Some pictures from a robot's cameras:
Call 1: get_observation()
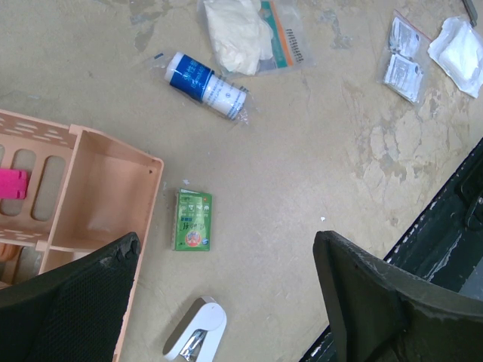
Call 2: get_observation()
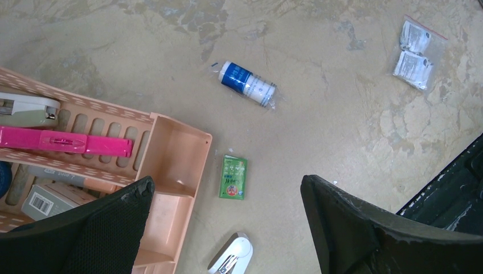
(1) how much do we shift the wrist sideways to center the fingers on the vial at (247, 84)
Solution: Right by 0.4 inches
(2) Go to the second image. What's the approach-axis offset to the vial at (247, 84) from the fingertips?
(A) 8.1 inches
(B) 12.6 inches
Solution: (A) 8.1 inches
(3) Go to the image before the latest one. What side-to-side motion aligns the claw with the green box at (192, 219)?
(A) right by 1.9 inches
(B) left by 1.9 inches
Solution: (B) left by 1.9 inches
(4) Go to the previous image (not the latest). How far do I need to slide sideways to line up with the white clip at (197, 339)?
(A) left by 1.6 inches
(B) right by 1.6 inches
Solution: (A) left by 1.6 inches
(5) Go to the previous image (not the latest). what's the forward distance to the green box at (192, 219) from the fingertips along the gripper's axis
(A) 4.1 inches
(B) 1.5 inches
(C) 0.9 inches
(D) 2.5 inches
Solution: (A) 4.1 inches
